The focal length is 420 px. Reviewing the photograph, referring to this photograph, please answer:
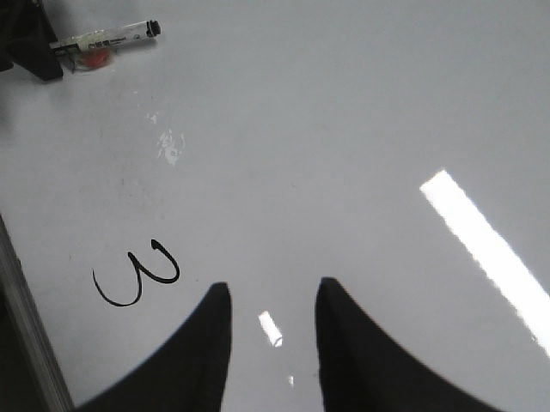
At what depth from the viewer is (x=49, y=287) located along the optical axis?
0.372 m

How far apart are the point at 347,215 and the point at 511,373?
17.4cm

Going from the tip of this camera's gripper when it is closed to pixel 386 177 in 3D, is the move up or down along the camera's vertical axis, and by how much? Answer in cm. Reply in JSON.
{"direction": "up", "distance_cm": 4.9}

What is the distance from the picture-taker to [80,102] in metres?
0.421

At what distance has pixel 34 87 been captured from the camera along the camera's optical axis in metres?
0.431

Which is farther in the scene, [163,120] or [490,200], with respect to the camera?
[163,120]

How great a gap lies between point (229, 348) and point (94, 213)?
32.8 cm

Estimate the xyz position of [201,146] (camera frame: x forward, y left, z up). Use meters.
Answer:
(0.396, 0.072, 0.048)

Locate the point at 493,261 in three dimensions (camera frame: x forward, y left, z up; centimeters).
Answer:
(35.0, -17.7, -5.3)

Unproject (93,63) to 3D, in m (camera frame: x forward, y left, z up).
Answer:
(0.428, 0.187, 0.135)

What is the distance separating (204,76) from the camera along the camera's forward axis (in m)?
0.417

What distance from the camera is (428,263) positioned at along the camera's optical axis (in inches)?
13.90

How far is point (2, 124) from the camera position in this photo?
42.2cm

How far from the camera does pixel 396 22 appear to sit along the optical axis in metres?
0.415

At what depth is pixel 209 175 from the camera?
387 mm

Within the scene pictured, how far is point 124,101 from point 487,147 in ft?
1.126

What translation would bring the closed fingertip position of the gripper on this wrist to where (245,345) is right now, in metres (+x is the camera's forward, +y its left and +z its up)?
(0.230, 0.028, -0.090)

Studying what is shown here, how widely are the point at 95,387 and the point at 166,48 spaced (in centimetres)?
32.1

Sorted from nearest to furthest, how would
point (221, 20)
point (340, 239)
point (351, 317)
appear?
point (351, 317)
point (340, 239)
point (221, 20)

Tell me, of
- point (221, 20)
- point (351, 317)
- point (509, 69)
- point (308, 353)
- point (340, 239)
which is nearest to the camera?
point (351, 317)

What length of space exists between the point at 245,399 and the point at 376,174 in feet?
0.715

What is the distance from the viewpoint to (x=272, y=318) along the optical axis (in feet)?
1.150

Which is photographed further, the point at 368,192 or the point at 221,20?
the point at 221,20

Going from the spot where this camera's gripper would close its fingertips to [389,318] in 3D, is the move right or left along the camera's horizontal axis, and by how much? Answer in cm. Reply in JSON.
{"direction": "right", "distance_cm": 9.0}

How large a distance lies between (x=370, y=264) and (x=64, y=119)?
1.062 ft

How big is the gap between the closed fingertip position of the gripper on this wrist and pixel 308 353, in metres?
0.244

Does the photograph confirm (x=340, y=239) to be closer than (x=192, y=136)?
Yes
